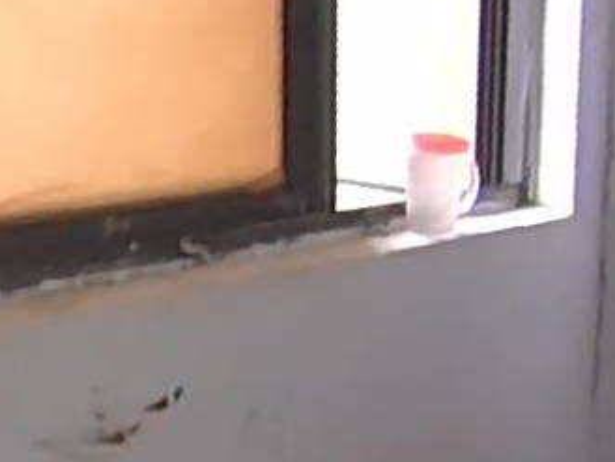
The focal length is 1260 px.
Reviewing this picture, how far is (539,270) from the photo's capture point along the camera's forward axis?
5.602ft

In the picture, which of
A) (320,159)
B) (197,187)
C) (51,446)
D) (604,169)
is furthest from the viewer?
(604,169)

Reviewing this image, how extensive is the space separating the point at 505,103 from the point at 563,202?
16.1 centimetres

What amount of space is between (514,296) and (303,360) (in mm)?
337

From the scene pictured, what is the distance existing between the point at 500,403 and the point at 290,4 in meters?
0.62

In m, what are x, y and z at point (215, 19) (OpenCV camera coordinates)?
(-0.095, -0.219, 1.304)

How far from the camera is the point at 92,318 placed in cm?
123.3

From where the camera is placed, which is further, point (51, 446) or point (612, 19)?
point (612, 19)

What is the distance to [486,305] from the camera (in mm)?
1696

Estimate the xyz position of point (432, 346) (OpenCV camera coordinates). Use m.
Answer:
(0.165, 0.153, 1.659)

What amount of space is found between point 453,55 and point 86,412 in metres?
0.77

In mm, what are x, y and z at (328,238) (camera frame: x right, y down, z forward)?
(24, 9, 1500)

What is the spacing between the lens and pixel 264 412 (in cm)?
144.1

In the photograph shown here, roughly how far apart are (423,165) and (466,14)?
295 millimetres

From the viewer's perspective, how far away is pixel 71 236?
128.4 cm

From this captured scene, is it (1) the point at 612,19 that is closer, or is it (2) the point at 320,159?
(2) the point at 320,159

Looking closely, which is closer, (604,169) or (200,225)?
(200,225)

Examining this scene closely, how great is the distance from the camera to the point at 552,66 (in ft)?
5.58

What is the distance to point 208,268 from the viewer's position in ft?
4.46

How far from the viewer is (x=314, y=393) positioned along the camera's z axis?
4.995 feet

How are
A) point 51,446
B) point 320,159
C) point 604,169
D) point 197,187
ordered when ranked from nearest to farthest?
point 51,446 → point 197,187 → point 320,159 → point 604,169

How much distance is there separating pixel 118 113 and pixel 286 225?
0.985 feet

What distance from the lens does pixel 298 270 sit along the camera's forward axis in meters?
1.39
